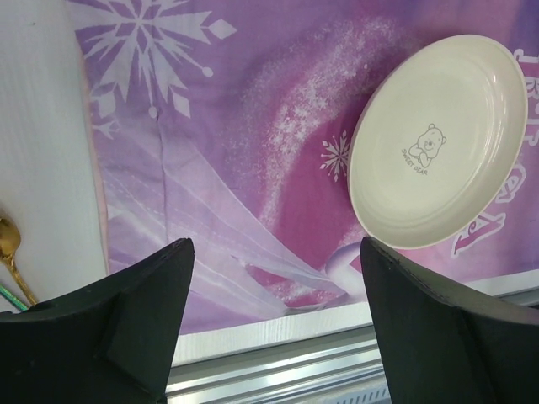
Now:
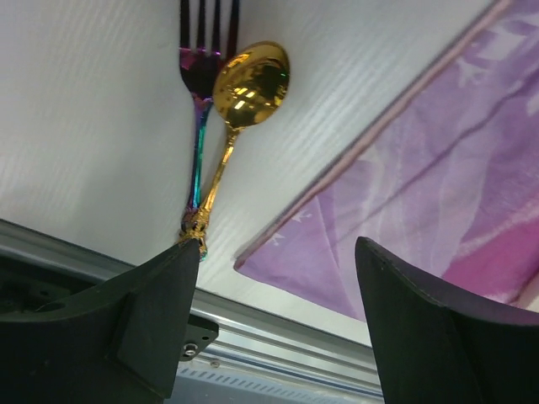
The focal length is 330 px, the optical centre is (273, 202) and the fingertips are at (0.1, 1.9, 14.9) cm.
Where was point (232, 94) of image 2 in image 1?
out of view
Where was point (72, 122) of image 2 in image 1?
out of view
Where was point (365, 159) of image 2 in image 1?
[112, 216]
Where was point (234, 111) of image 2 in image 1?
out of view
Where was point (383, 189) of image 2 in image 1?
[150, 224]
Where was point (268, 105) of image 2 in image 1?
out of view
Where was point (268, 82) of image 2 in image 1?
out of view
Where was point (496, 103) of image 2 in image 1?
[152, 128]
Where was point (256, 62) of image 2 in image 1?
out of view
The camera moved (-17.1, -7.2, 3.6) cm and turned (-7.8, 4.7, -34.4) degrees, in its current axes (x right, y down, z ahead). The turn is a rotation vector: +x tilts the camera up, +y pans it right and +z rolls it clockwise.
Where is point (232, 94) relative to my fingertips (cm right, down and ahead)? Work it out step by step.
In image 1: out of view, so can't triangulate
Estimated depth ~ 15.9 cm
Right of the camera = (x - centre x) * depth / focal length = (232 - 273) * 15.9 / 330 = -2.0 cm
Down from the camera = (y - centre y) * depth / focal length = (94 - 202) * 15.9 / 330 = -5.2 cm
From the fingertips = (right, down, depth) - fingertips = (-2.0, -5.2, 15.9) - (0.1, 1.9, 14.9) = (-2.1, -7.1, 1.0) cm
Between the fingers? no
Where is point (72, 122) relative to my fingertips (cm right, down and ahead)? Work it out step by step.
In image 1: out of view, so can't triangulate
Estimated depth ~ 17.5 cm
Right of the camera ~ -10.8 cm
Down from the camera ~ -4.3 cm
From the fingertips = (right, down, depth) - fingertips = (-10.8, -4.3, 17.5) - (0.1, 1.9, 14.9) = (-10.9, -6.2, 2.6) cm
Between the fingers? no
